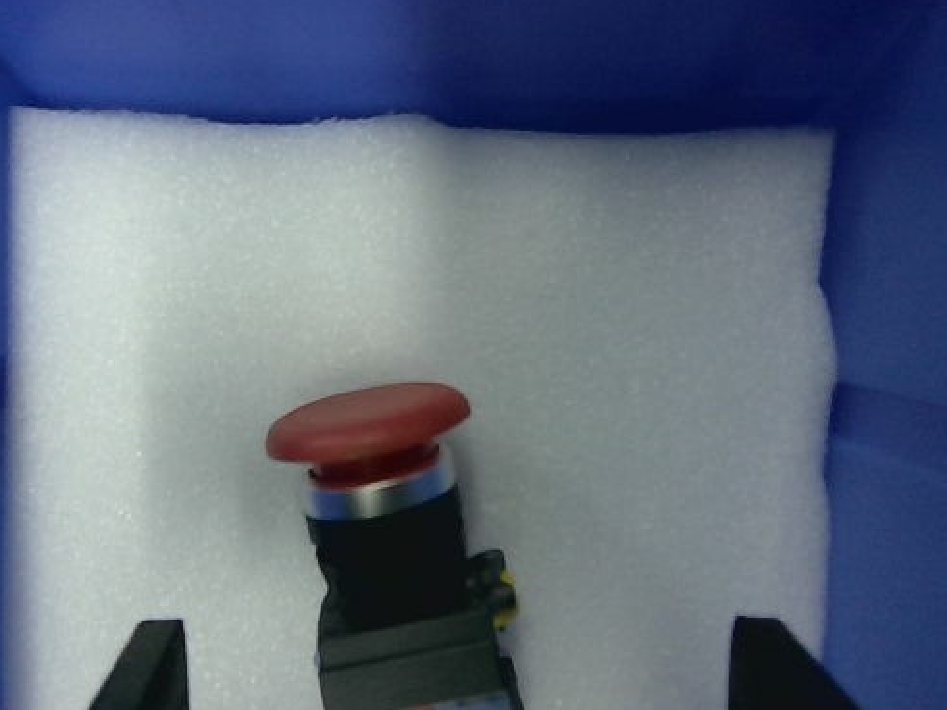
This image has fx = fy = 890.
From the end effector fingertips to the red button it is 4.2 cm.
